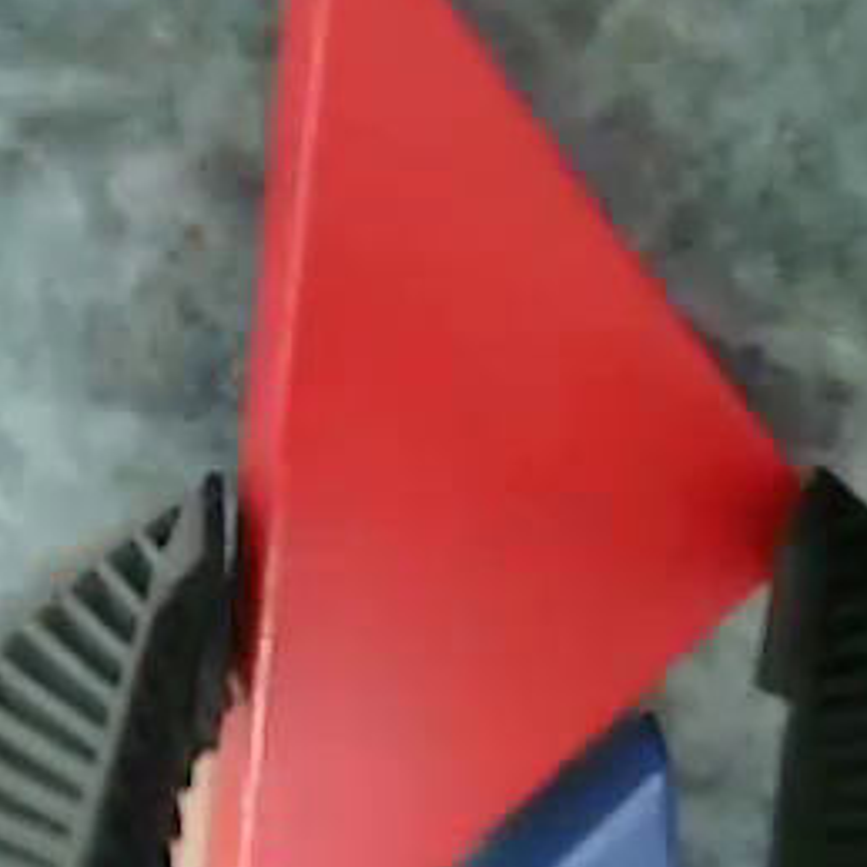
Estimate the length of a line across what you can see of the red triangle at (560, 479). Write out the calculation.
True size ~ 4.2 cm
Opposite edges: (246, 452), (793, 499)
Size in pixels = sqrt((793 - 246)**2 + (499 - 452)**2) = 549 px
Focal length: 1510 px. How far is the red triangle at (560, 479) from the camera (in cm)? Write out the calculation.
Distance from the camera = focal length * true size / size in pixels = 1510 * 4.2 / 549 = 11.6 cm
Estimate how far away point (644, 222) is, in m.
0.114
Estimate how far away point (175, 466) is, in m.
0.122
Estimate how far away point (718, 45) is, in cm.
10.9
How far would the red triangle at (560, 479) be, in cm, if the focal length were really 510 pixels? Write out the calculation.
Distance from the camera = focal length * true size / size in pixels = 510 * 4.2 / 549 = 3.9 cm
